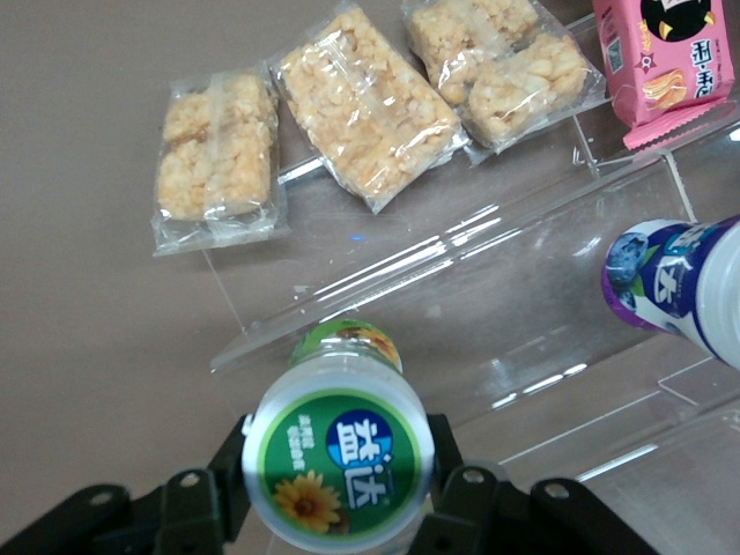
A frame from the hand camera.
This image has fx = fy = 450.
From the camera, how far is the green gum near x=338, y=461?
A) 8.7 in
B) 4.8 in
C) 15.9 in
B)
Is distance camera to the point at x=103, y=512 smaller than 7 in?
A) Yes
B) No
A)
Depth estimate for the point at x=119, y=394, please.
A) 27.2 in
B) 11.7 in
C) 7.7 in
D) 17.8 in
B)
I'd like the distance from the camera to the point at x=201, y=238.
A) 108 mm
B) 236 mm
B)
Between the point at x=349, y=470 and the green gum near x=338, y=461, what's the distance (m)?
0.004 m
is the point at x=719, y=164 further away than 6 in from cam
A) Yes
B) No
A)
